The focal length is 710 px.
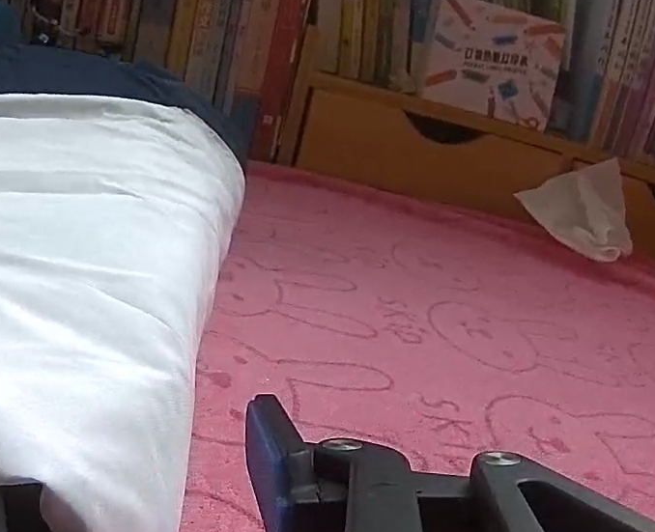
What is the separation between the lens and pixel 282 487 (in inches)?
3.84

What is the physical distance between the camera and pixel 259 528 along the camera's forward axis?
18.3cm

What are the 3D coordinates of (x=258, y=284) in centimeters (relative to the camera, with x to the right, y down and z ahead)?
(-3.3, 0.9, 35.1)

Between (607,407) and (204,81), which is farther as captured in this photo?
(204,81)

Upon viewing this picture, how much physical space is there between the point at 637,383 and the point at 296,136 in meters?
0.34

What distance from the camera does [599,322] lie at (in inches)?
17.53

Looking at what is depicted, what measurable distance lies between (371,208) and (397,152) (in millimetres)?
63

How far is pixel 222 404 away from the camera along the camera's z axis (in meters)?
0.24

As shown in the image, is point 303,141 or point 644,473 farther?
point 303,141

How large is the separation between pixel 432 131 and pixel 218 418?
0.42m

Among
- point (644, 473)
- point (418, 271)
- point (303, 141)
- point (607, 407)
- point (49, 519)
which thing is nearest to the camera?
point (49, 519)

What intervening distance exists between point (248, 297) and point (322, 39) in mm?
369

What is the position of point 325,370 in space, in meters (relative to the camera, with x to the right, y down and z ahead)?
(0.000, 0.041, 0.285)

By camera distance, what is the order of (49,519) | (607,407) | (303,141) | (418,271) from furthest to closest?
(303,141), (418,271), (607,407), (49,519)

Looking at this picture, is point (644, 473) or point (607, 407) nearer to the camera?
point (644, 473)

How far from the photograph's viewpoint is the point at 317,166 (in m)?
0.59

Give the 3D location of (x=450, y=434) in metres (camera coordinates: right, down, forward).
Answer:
(0.047, 0.061, 0.261)

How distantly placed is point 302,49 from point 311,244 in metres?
0.21

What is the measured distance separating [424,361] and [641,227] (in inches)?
15.97

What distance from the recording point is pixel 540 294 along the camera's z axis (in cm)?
46.5

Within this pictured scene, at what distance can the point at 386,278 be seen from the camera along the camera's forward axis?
16.36 inches

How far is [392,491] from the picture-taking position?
3.42 inches

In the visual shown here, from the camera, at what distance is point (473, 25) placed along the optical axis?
22.80 inches
